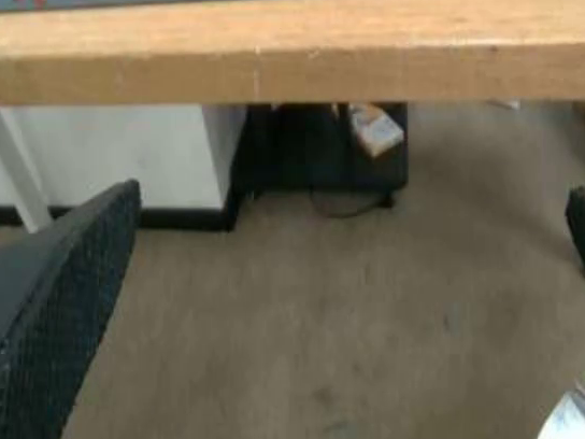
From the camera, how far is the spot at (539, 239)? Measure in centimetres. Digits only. 108.1
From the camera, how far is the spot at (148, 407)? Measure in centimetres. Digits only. 96.6
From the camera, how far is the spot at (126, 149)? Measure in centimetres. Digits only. 113.0
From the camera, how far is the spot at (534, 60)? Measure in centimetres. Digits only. 18.6
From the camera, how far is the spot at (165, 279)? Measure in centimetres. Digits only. 114.2
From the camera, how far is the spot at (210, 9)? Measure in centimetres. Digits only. 23.9
